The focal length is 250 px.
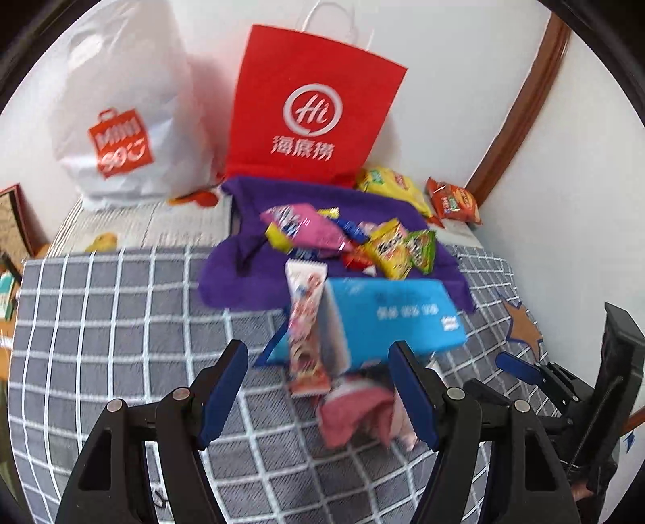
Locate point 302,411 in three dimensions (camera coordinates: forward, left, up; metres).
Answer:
(0.197, 0.013, -0.116)

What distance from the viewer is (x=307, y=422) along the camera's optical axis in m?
0.191

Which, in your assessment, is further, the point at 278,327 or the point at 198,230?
the point at 198,230

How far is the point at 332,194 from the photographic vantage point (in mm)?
395

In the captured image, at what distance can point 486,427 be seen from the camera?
0.056 metres

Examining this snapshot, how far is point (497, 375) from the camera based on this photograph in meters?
0.281

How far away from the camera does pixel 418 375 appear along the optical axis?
8.4 cm

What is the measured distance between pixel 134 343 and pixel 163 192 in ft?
0.746

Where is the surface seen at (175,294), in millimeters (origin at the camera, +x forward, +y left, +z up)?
(227, 147, -15)

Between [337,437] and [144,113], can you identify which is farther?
[144,113]

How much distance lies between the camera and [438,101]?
40.1 cm

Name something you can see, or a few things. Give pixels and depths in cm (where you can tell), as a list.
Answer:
- purple cloth-lined basket (250, 282): 22.6 cm
- white plastic bag (120, 120)
- red paper bag (309, 109): 29.3 cm
- blue box (394, 318): 22.0 cm

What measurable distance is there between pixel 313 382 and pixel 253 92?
0.349 m

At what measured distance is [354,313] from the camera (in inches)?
8.32

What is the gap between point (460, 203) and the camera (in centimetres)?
55.9

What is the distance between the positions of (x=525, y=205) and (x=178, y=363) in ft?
2.678

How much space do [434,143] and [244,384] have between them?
0.634 m

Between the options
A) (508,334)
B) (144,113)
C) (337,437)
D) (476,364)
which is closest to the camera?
(337,437)
